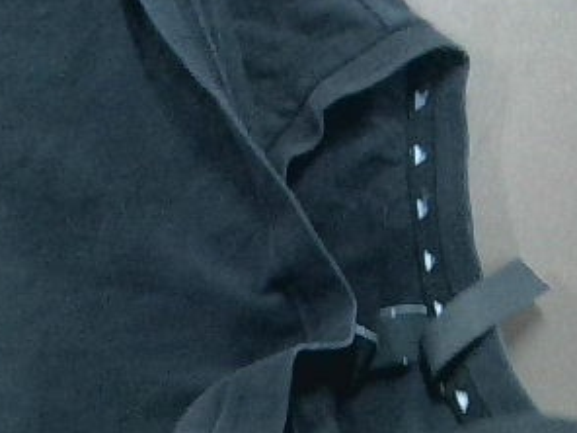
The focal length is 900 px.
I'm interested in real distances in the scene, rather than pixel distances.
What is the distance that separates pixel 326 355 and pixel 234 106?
0.11 metres

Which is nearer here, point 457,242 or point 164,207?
point 457,242

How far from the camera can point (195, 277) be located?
0.35 meters

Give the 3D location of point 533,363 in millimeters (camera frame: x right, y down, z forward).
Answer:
(88, 53, 330)

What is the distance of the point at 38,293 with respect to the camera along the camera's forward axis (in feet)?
1.17

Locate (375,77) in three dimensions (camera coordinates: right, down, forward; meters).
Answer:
(0.032, -0.052, 0.349)

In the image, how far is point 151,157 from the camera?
0.36 m

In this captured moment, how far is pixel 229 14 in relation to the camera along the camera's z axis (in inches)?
14.70

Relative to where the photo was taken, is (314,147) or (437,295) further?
(314,147)

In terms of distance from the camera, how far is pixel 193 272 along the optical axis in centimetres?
35.2

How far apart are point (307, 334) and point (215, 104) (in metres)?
0.10

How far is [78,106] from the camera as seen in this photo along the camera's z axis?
0.37 metres

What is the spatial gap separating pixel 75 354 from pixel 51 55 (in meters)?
0.13

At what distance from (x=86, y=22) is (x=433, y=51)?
0.467 feet

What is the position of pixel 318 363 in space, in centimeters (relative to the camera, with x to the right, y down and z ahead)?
(1.0, 5.1, 31.0)

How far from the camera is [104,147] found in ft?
1.21

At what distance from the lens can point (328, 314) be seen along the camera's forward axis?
0.33m

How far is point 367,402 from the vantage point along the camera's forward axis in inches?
12.37

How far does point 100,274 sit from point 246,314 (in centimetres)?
6.2

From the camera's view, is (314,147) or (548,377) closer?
(548,377)

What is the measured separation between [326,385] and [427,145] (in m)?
0.10
